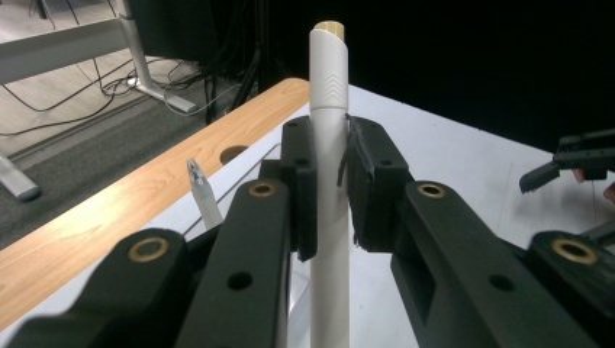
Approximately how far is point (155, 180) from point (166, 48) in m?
1.707

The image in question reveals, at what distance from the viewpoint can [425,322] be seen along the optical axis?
69 mm

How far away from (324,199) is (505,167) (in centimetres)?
41.0

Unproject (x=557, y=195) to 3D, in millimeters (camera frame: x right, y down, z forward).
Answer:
(308, 26, 384)

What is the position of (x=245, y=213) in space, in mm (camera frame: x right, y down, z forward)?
(-14, 9, 72)

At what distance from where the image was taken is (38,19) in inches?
94.34

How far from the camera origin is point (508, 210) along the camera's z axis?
0.358 metres

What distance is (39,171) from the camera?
1259 millimetres

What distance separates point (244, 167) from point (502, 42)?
3.229 ft

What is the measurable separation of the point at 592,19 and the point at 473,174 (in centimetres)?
82.3

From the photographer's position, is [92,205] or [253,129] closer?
[92,205]

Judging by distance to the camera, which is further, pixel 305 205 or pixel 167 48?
pixel 167 48

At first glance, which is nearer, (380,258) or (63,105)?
(380,258)

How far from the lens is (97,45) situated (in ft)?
4.889

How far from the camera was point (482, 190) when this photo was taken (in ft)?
1.248

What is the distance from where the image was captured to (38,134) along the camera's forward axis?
4.706 feet

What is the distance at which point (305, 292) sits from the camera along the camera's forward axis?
271 millimetres
